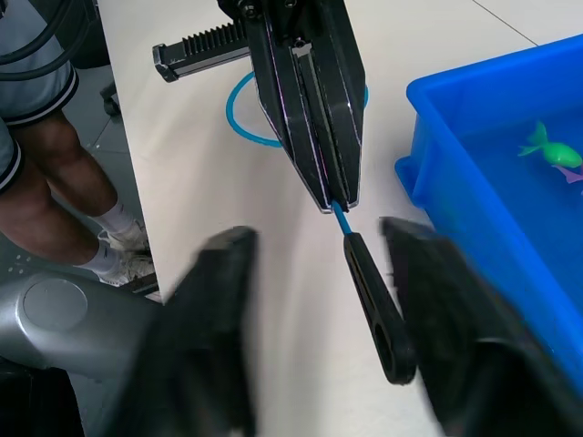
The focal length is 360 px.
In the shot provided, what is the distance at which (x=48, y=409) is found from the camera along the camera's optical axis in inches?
12.03

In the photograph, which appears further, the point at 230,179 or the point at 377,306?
the point at 230,179

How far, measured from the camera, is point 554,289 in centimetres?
14.6

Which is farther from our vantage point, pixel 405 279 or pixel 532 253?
pixel 532 253

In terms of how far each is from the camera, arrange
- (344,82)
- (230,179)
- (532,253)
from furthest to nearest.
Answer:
(230,179) > (532,253) > (344,82)

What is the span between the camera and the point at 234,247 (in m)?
0.077

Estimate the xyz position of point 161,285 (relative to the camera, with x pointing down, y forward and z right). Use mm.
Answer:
(50, 256, -93)

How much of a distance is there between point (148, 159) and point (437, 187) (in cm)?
24.5

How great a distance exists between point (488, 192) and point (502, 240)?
24 mm

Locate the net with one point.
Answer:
(339, 216)

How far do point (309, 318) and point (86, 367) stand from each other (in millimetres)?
241

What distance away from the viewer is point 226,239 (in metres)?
0.079

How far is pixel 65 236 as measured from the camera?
812 mm

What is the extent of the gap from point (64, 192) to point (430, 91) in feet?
2.878

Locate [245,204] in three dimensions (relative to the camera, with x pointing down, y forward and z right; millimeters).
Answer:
(-9, 288, -37)

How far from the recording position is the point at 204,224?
0.283m

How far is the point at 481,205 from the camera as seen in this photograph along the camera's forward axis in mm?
173

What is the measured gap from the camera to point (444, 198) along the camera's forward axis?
220 mm
